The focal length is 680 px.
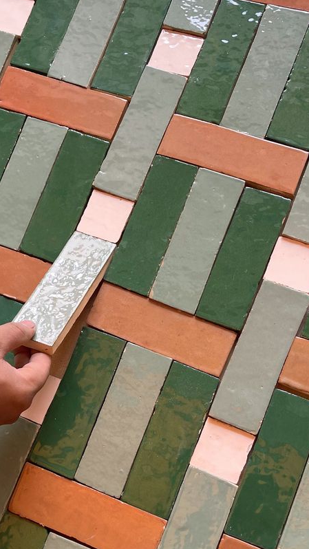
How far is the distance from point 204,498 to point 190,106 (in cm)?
56

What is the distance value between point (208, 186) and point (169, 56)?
0.71ft

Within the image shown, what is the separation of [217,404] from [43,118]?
1.65 feet

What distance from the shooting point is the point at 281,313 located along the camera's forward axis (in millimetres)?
946

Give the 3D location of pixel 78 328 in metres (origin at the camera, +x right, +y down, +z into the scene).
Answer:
(-0.11, 0.08, 0.97)

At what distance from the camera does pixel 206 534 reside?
88cm

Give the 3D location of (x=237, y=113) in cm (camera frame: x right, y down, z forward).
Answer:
(12, -23, 102)

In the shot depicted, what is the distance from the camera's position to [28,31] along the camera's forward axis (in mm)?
1098

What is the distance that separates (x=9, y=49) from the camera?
3.59ft

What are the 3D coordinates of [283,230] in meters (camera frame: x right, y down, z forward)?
(0.18, -0.06, 0.98)

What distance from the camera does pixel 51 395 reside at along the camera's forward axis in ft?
3.11

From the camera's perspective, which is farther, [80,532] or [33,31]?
[33,31]

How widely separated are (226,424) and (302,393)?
0.36 ft

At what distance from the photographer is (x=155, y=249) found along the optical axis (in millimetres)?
988

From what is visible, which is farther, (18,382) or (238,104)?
(238,104)

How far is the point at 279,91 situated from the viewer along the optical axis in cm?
102

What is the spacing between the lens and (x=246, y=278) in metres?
0.96

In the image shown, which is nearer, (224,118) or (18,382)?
(18,382)

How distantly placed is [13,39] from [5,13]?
1.9 inches

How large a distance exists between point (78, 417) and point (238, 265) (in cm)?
31

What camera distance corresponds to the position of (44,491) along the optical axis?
91 cm
